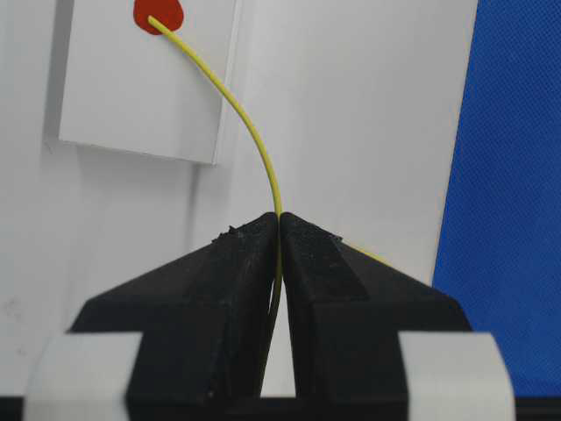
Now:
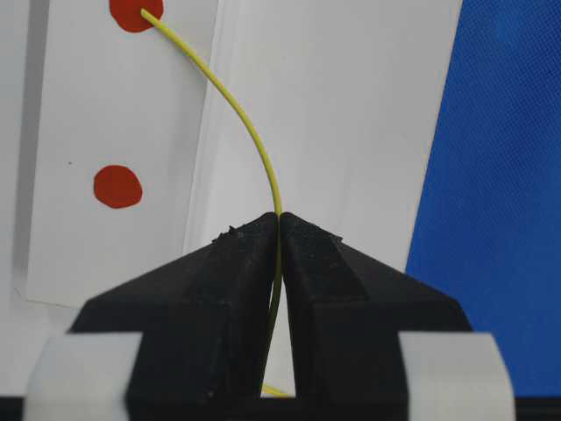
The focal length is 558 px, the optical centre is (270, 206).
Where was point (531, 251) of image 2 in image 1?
out of view
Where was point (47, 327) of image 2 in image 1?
[79, 184]
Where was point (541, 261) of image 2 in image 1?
out of view
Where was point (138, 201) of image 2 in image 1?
[178, 25]
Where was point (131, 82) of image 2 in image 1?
out of view
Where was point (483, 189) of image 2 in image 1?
[529, 36]
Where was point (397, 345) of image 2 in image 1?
on the gripper
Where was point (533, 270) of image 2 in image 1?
out of view
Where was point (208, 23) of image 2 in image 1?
out of view
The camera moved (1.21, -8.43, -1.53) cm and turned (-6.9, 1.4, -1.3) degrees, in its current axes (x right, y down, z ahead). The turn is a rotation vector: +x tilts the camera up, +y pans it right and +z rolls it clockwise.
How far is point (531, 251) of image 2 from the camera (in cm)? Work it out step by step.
Match in image 1: out of view, so can't triangulate
Depth ≈ 23.3 cm
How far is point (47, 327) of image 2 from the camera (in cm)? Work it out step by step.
Match in image 1: (79, 184)
Lens distortion: small
With the camera's turn undone = (79, 184) rotated by (6.9, -1.4, 1.3) degrees = (62, 111)
Parallax in y = 111 − 327 = -216 px
Pixels from centre = 111 − 206 = -95 px
Depth = (focal length × move down − pixels from centre × move ahead) / parallax = (558 × (-8.43) − (-95) × (-1.53)) / (-216) = (-4703.94 − 145.35) / (-216) = -4849.29 / (-216) = 22.5 cm
